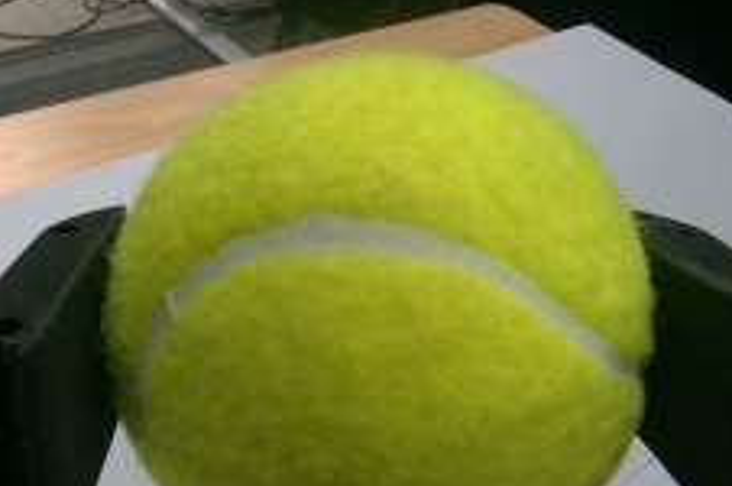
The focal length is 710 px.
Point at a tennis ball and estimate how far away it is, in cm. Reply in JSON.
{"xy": [380, 299], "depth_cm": 5.6}
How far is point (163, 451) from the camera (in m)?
0.07
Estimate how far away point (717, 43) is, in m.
1.18
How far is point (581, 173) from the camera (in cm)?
6.4
